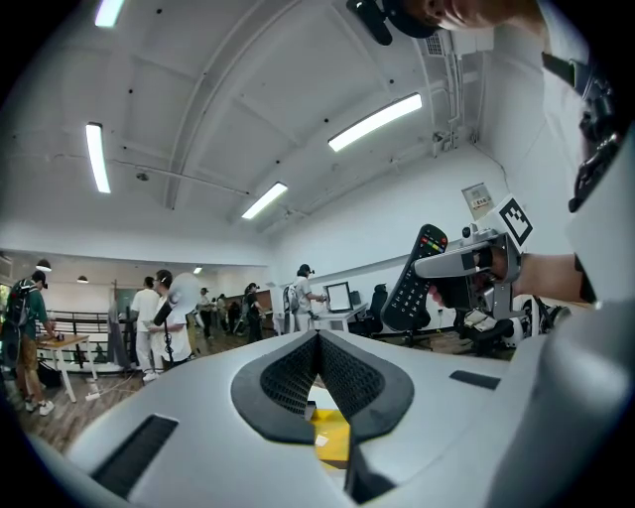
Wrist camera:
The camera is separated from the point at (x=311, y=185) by 298.7 cm.
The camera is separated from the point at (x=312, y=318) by 230.4 cm.
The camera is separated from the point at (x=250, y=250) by 393.5 cm.
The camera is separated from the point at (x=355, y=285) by 304.4 cm.
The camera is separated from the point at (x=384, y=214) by 265.4 cm.
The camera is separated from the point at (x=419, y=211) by 229.5 cm.
